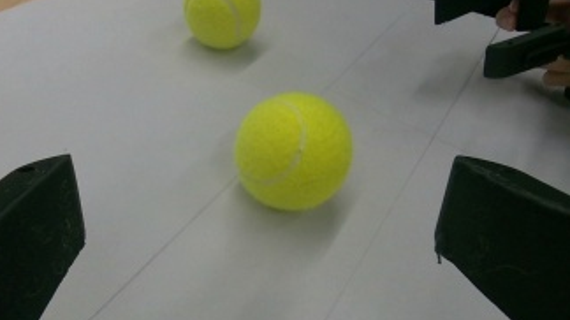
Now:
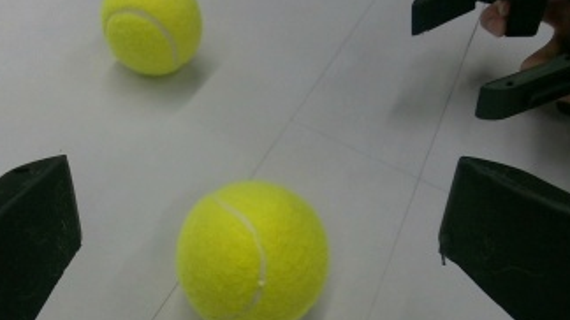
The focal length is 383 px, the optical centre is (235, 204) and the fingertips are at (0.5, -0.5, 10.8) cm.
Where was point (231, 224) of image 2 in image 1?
[281, 108]
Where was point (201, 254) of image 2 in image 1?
[257, 128]
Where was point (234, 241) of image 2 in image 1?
[283, 118]
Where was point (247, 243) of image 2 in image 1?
[292, 119]
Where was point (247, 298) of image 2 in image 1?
[290, 158]
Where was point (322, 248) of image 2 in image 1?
[348, 136]
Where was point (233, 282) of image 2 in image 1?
[280, 145]
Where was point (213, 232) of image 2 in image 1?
[267, 114]
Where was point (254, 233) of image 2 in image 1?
[298, 114]
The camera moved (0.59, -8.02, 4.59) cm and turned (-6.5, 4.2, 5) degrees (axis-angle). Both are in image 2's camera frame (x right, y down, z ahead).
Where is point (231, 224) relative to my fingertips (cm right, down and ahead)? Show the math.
In image 1: (281, 108)
Lens distortion: small
Without the rotation = (281, 108) rotated by (6.5, -4.2, -5) degrees = (243, 58)
Disparity in y = 58 - 224 = -166 px
Pixels from centre = 58 - 204 = -146 px
Depth = (focal length * move down - pixels from centre * move ahead) / disparity = (383 * (-8.02) - (-146) * 4.59) / (-166) = (-3071.66 - (-670.14)) / (-166) = -2401.52 / (-166) = 14.5 cm
Right of the camera = (x - centre x) * depth / focal length = (231 - 235) * 14.5 / 383 = -0.2 cm
Down from the camera = (y - centre y) * depth / focal length = (224 - 204) * 14.5 / 383 = 0.8 cm
Offset = (right, down, depth) - fingertips = (-0.2, 0.8, 14.5) - (0.5, -0.5, 10.8) = (-0.7, 1.3, 3.7) cm
If I closed now, would that point be between the fingertips? no
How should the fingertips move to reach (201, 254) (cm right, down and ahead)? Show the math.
In image 1: (257, 128)
Lens distortion: small
Without the rotation = (257, 128) rotated by (6.5, -4.2, -5) degrees = (220, 81)
Disparity in y = 81 - 254 = -173 px
Pixels from centre = 81 - 204 = -123 px
Depth = (focal length * move down - pixels from centre * move ahead) / disparity = (383 * (-8.02) - (-123) * 4.59) / (-173) = (-3071.66 - (-564.57)) / (-173) = -2507.09 / (-173) = 14.5 cm
Right of the camera = (x - centre x) * depth / focal length = (201 - 235) * 14.5 / 383 = -1.3 cm
Down from the camera = (y - centre y) * depth / focal length = (254 - 204) * 14.5 / 383 = 1.9 cm
Offset = (right, down, depth) - fingertips = (-1.3, 1.9, 14.5) - (0.5, -0.5, 10.8) = (-1.8, 2.4, 3.7) cm
If I closed now, would that point be between the fingertips? no
